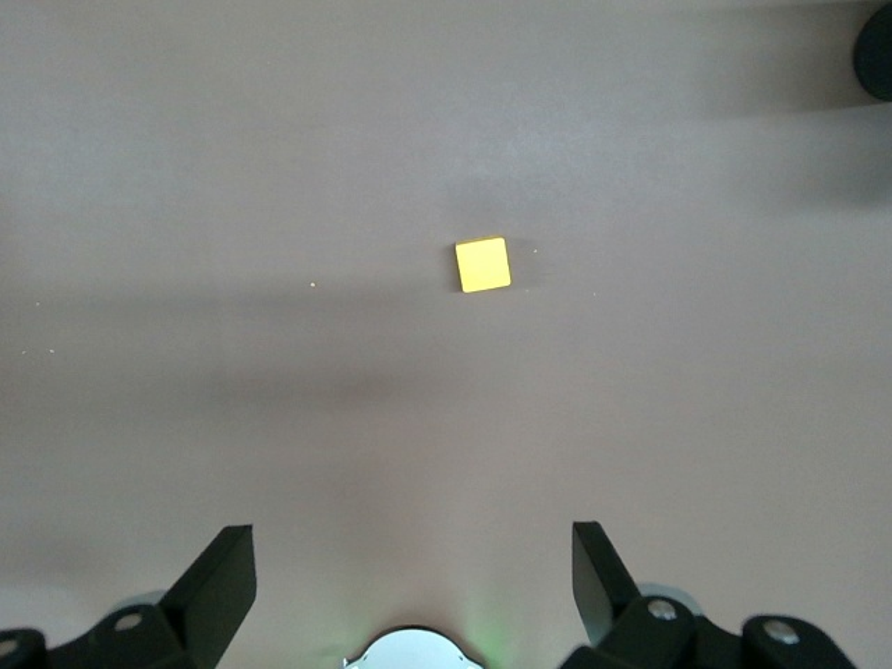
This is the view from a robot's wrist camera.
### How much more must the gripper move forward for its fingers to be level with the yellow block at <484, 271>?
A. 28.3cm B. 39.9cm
B

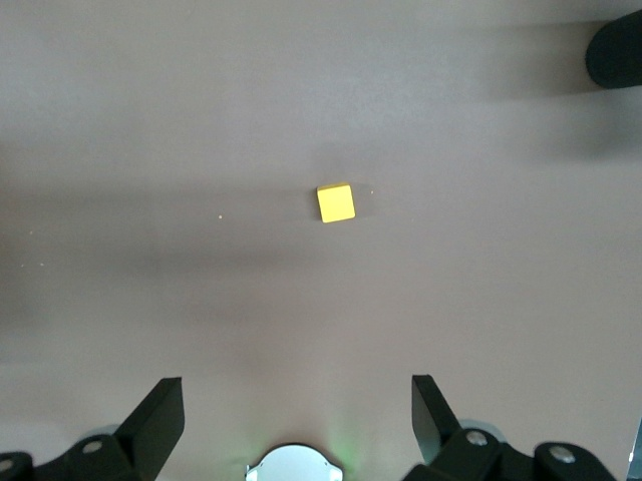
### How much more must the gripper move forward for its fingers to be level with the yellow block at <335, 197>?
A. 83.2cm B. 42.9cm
B

